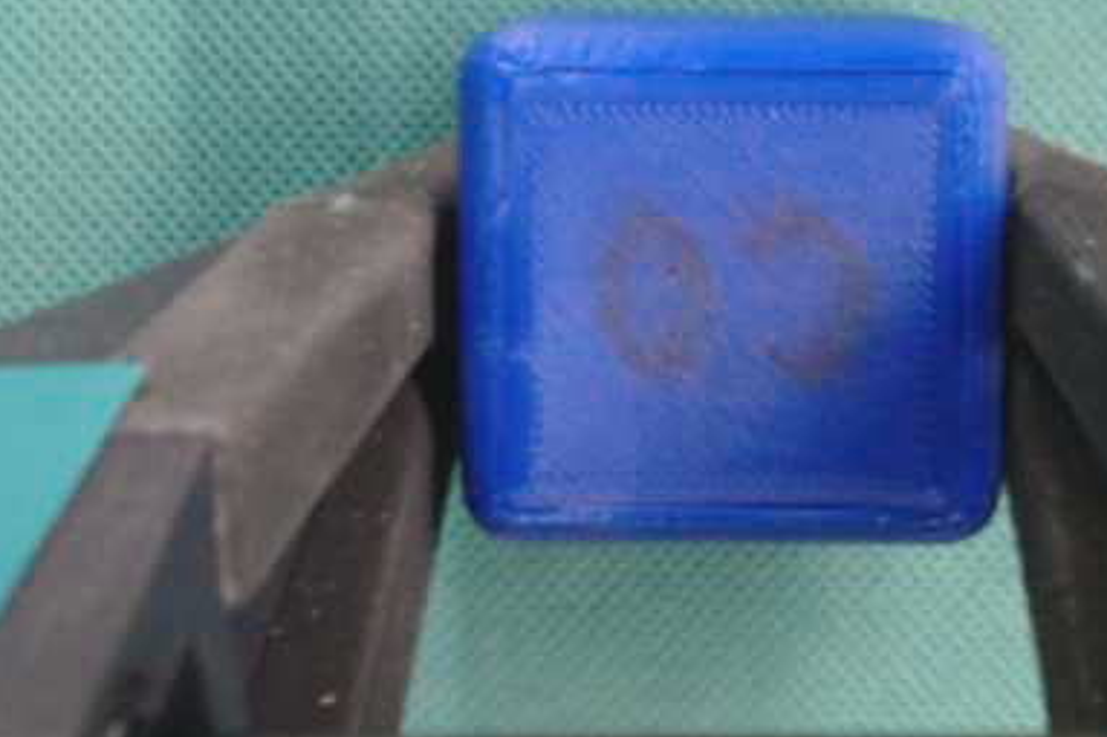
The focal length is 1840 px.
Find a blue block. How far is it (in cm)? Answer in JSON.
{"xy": [729, 287], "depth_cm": 12.7}
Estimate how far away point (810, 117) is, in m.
0.13
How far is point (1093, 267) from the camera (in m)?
0.12
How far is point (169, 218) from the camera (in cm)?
17.2
